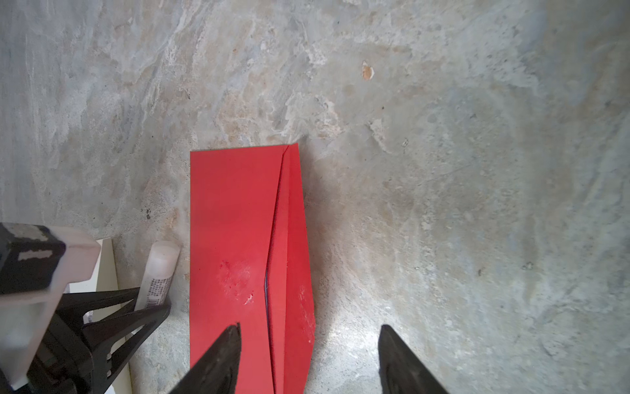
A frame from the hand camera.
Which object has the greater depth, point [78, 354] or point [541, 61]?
point [78, 354]

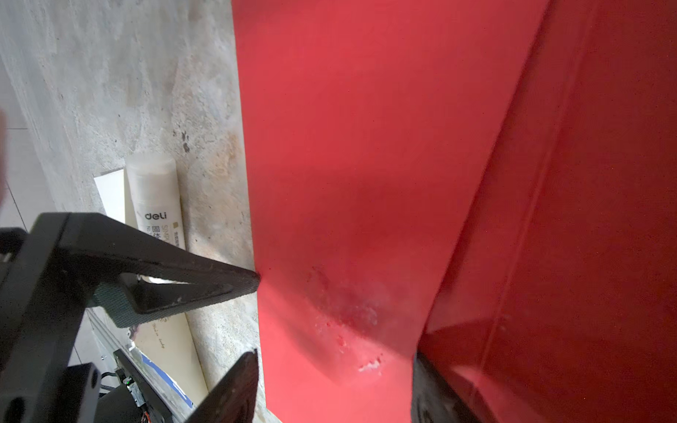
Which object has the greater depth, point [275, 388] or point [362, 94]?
point [275, 388]

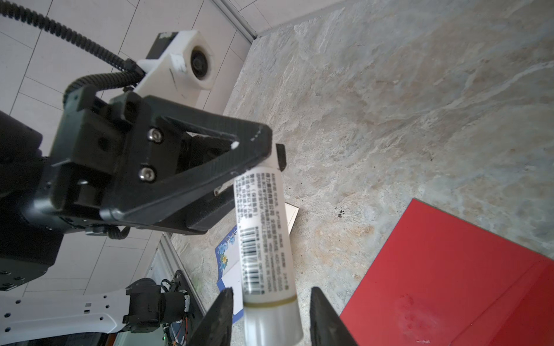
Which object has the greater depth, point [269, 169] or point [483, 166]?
point [483, 166]

